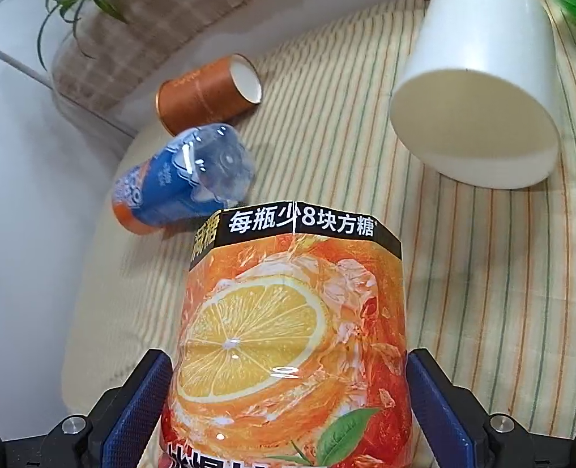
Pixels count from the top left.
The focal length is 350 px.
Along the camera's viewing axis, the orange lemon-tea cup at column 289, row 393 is 8 cm out.
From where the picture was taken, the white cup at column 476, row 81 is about 9 cm away.
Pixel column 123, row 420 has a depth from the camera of 7 cm.
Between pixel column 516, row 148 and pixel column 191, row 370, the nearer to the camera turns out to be pixel column 191, row 370.
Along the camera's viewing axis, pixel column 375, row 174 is 19 cm out.
